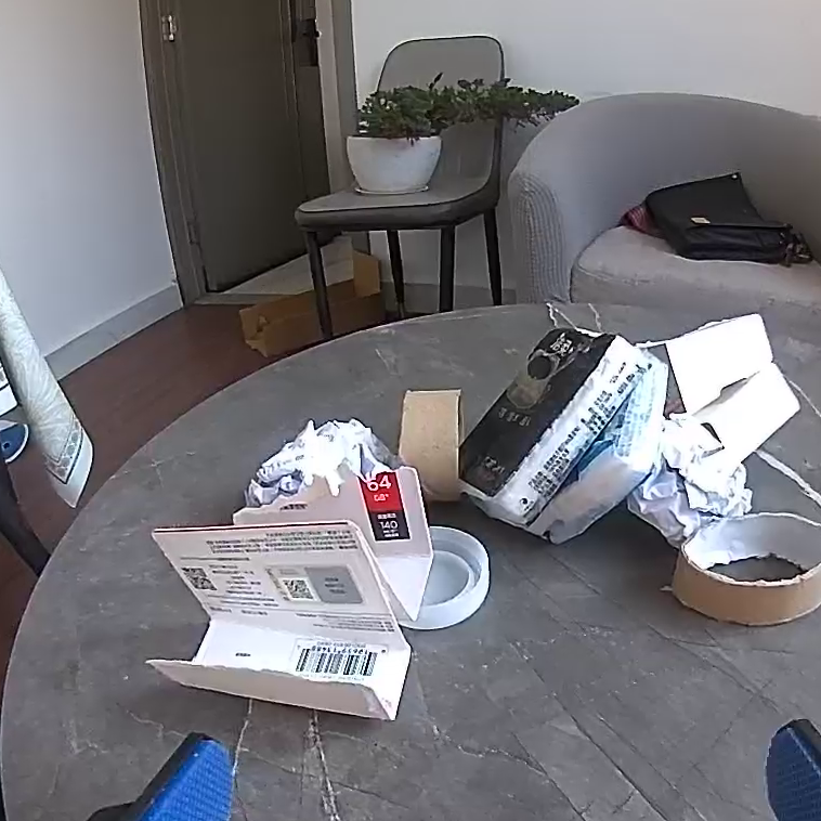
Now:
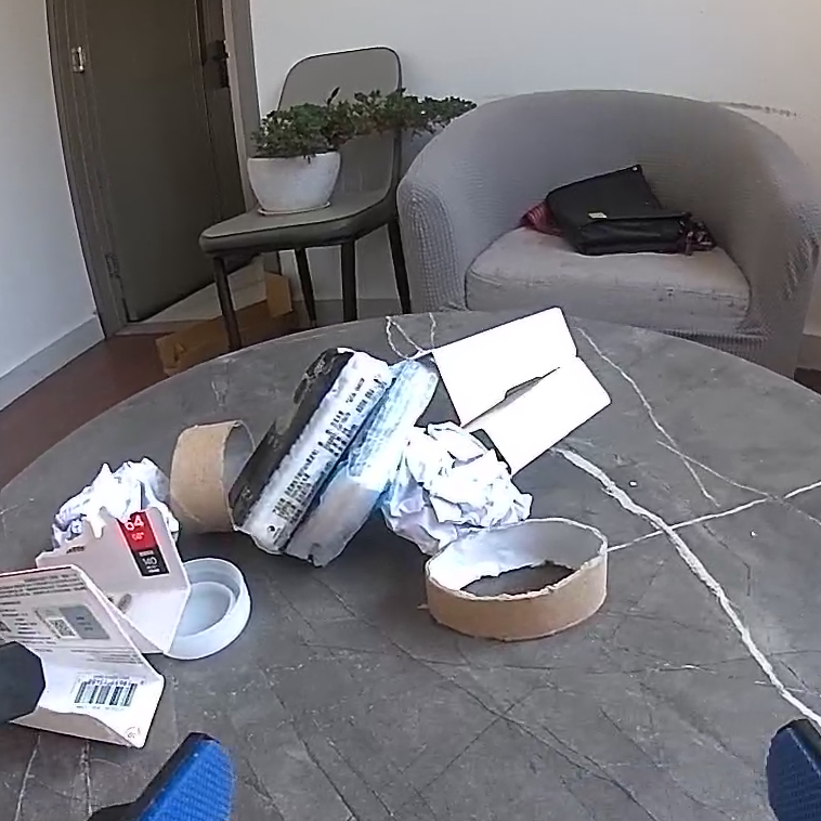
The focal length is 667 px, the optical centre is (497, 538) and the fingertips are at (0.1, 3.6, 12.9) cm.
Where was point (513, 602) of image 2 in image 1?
[769, 588]
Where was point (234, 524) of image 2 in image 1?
[477, 494]
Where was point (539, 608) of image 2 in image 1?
[790, 595]
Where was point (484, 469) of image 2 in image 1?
[725, 461]
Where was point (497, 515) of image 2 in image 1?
[732, 506]
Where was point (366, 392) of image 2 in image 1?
[627, 375]
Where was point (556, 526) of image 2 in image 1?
[785, 521]
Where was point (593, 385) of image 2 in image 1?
[786, 390]
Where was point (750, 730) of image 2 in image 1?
out of view
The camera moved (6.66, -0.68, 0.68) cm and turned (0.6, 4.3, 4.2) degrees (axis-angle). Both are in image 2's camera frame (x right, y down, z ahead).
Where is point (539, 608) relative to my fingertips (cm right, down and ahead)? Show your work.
Match in image 1: (790, 595)
Lens distortion: too large to triangulate
Estimated depth ~ 20.0 cm
Right of the camera = (x - centre x) * depth / focal length = (539 - 497) * 20.0 / 667 = 1.3 cm
Down from the camera = (y - centre y) * depth / focal length = (608 - 538) * 20.0 / 667 = 2.1 cm
Offset = (right, down, depth) - fingertips = (1.3, 2.1, 20.0) - (0.1, 3.6, 12.9) = (1.2, -1.5, 7.1) cm
Between the fingers? no
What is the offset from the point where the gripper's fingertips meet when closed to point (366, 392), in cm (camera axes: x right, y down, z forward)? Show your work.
Match in image 1: (627, 375)
Lens distortion: small
Corrected for the turn = (627, 375) rotated by (-0.6, -4.3, -4.2) degrees = (564, 377)
Disparity in x = 564 - 366 = 198 px
Pixels from centre = 564 - 497 = 67 px
Depth = (focal length * move right - pixels from centre * move ahead) / disparity = (667 * 6.66 - 67 * 0.68) / 198 = (4442.22 - 45.56) / 198 = 4396.66 / 198 = 22.2 cm
Right of the camera ~ -4.5 cm
Down from the camera ~ -5.0 cm
Offset = (right, down, depth) - fingertips = (-4.5, -5.0, 22.2) - (0.1, 3.6, 12.9) = (-4.6, -8.6, 9.3) cm
Between the fingers? no
